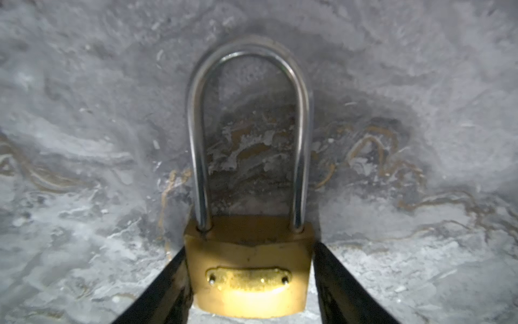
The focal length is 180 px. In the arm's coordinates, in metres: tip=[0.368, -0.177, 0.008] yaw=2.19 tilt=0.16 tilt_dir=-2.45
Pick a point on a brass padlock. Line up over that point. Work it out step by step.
Brass padlock: at (248, 269)
Where the gripper would land: (253, 256)
Gap right in the image ≈ -0.001 m
Gap up in the image ≈ 0.007 m (measured in the arm's xy plane; from this camera angle, the point appears below the landing spot)
Image right, in the arm's axes = (cos(yaw), sin(yaw)) = (cos(2.19), sin(2.19)) = (-0.580, 0.814)
Image up, in the arm's axes = (-sin(yaw), cos(yaw)) = (-0.814, -0.580)
Move = gap right * image right + gap up * image up = -0.001 * (-0.580, 0.814) + 0.007 * (-0.814, -0.580) = (-0.005, -0.005) m
Goal = tip + move = (0.368, -0.177) + (-0.005, -0.005) = (0.363, -0.182) m
Distance to move = sqrt((-0.005)^2 + (-0.005)^2) = 0.007 m
Already lined up (within 0.02 m)? 0.007 < 0.02, so yes
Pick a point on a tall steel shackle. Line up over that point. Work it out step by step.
Tall steel shackle: at (249, 134)
Where the gripper would land: (253, 256)
Gap right in the image ≈ -0.001 m
Gap up in the image ≈ 0.061 m
Image right, in the arm's axes = (cos(yaw), sin(yaw)) = (cos(2.19), sin(2.19)) = (-0.580, 0.814)
Image up, in the arm's axes = (-sin(yaw), cos(yaw)) = (-0.814, -0.580)
Move = gap right * image right + gap up * image up = -0.001 * (-0.580, 0.814) + 0.061 * (-0.814, -0.580) = (-0.049, -0.036) m
Goal = tip + move = (0.368, -0.177) + (-0.049, -0.036) = (0.319, -0.213) m
Distance to move = sqrt((-0.049)^2 + (-0.036)^2) = 0.061 m
Already lined up (within 0.02 m)? 0.061 >= 0.02, so no
